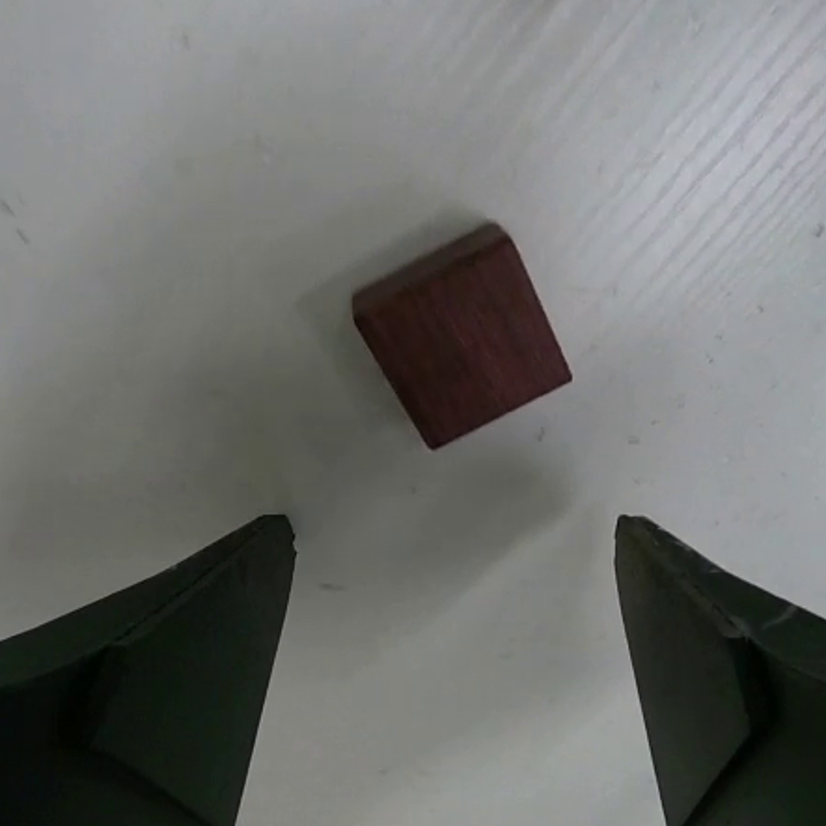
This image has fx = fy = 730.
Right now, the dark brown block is 43 mm from the gripper tips.
